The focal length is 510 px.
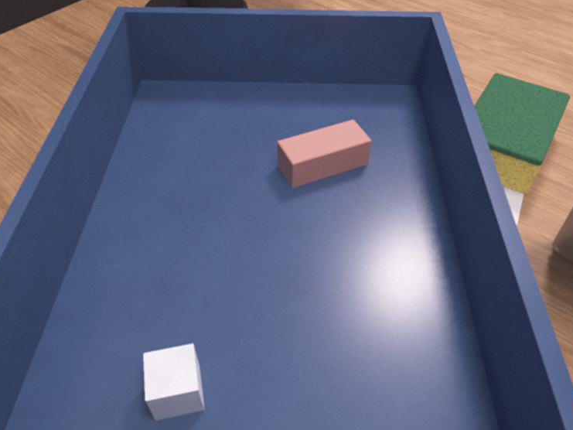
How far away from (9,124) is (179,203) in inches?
7.99

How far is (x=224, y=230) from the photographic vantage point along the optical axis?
389mm

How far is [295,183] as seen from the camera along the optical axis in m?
0.42

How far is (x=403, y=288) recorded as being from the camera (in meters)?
0.35

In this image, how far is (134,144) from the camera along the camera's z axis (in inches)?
17.98

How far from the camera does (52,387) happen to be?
30.6 centimetres

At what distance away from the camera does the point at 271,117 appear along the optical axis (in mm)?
482

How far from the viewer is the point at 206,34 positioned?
48.5 cm

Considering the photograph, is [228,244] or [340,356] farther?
[228,244]

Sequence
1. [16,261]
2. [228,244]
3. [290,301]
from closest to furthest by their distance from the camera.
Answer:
[16,261]
[290,301]
[228,244]

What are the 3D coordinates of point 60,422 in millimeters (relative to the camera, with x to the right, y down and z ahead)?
(-129, 119, 292)

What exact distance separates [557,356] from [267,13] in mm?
369

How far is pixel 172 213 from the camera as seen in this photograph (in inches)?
15.78

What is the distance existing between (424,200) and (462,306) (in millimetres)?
99

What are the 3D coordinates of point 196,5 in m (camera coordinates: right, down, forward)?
(-0.104, -0.242, 0.593)

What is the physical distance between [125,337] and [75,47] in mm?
385

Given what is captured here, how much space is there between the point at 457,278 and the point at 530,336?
107 mm

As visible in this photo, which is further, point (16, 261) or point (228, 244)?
point (228, 244)

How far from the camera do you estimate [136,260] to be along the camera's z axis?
0.37 meters

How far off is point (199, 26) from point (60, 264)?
256 mm

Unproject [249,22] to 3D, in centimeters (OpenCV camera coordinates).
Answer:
(-3.4, -17.8, 47.5)

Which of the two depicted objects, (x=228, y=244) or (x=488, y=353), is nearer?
(x=488, y=353)

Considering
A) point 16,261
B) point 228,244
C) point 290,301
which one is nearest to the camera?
point 16,261
